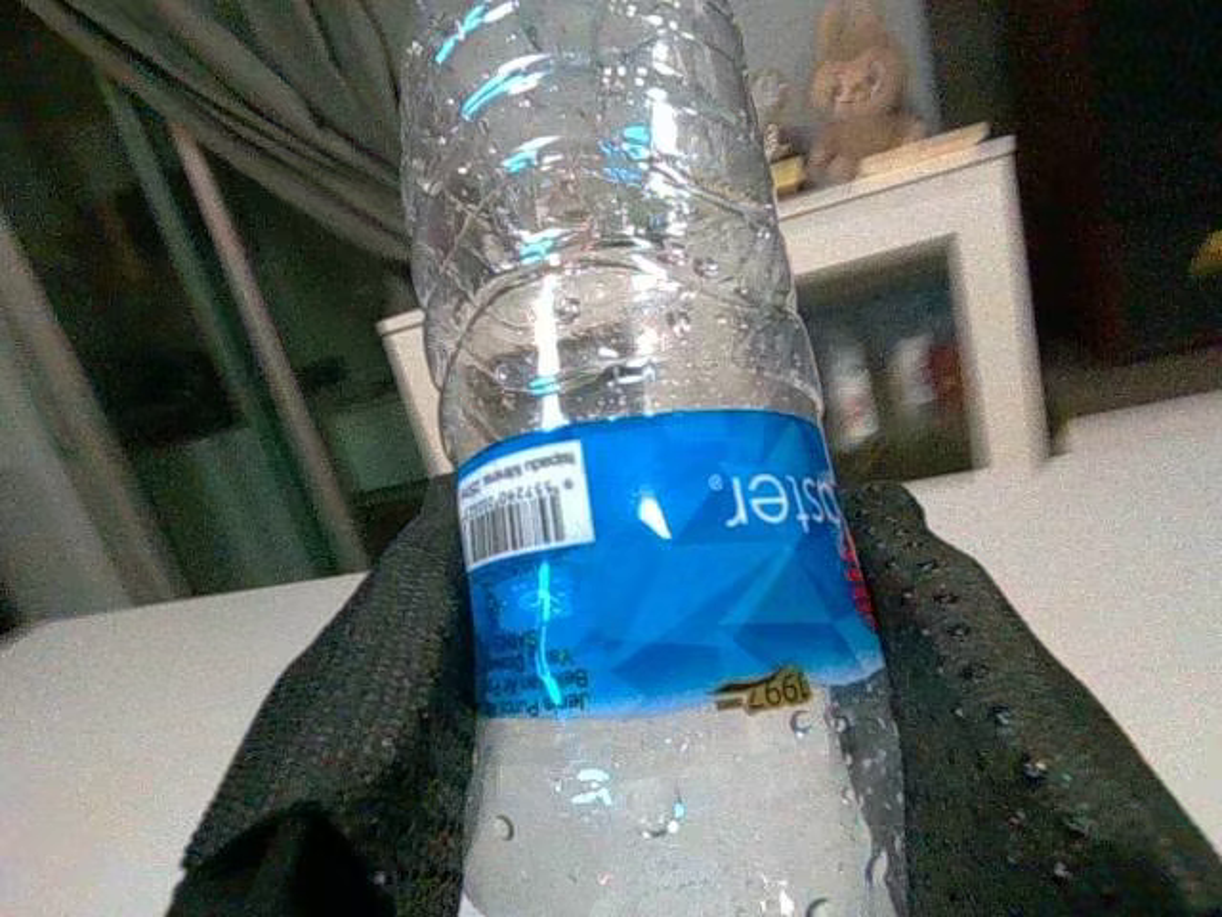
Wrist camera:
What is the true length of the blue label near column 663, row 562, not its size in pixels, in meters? 0.038 m
